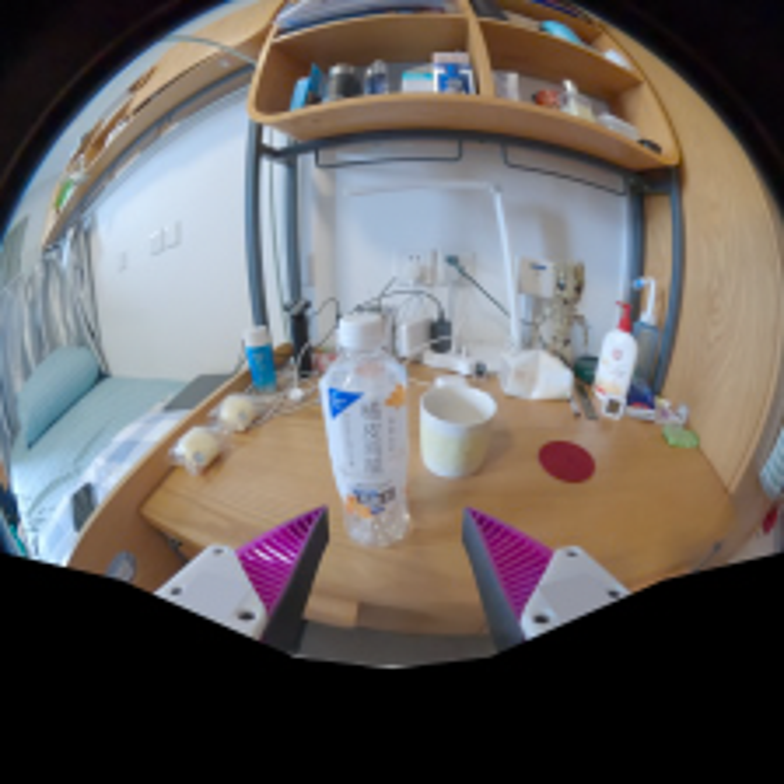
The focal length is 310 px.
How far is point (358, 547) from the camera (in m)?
0.259
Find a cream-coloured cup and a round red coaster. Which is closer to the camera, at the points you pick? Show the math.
Cream-coloured cup: at (470, 428), depth ≈ 30.5 cm
Round red coaster: at (565, 460), depth ≈ 35.5 cm
Compare the depths: 30.5 < 35.5
Answer: cream-coloured cup
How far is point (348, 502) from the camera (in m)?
0.235
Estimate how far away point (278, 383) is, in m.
0.550
